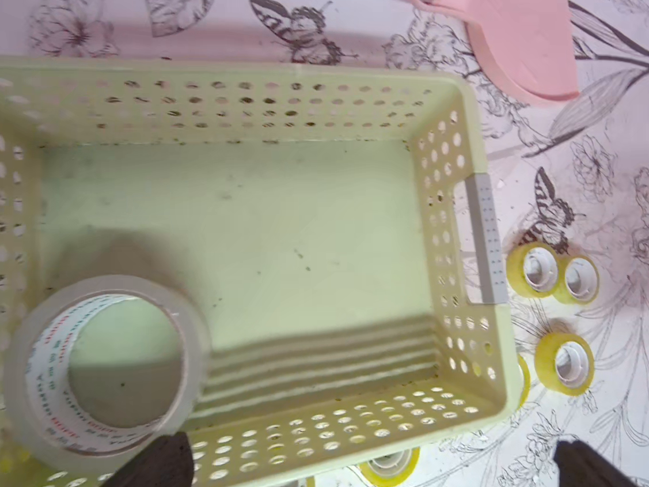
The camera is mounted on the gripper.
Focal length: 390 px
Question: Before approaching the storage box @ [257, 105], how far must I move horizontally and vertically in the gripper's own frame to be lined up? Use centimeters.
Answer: It's 7.6 centimeters to the left and 4.7 centimeters up.

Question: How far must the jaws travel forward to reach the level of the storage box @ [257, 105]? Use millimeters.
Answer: The storage box @ [257, 105] is 203 millimeters ahead.

